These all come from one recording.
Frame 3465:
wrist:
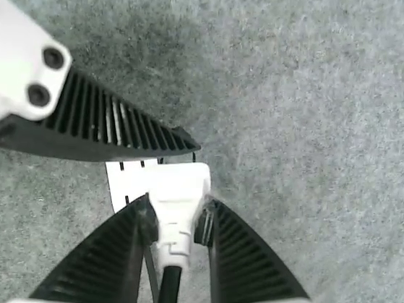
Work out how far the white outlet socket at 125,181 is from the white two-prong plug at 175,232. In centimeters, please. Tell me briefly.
Straight line: 10.8 centimetres.
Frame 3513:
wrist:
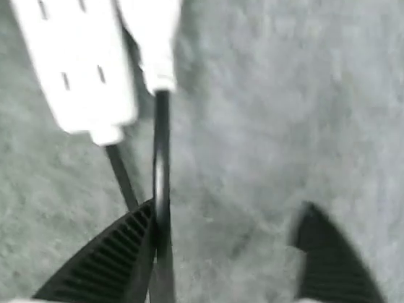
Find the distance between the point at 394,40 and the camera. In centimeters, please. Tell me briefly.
15.7 centimetres from the camera.
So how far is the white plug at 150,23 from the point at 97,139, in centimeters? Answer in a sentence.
I get 5.0 centimetres.
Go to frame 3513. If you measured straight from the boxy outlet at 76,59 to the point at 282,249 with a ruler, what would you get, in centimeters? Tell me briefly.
Straight line: 14.5 centimetres.
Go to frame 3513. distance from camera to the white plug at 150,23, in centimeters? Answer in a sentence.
That's 10.9 centimetres.
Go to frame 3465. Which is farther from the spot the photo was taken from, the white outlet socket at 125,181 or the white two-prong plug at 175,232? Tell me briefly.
The white outlet socket.
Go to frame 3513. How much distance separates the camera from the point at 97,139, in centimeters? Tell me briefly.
13.1 centimetres from the camera.
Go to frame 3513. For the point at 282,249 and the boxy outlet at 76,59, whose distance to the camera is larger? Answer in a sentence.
The farther one is the point at 282,249.
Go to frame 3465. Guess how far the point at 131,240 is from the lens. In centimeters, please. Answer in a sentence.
Its depth is about 10.3 centimetres.
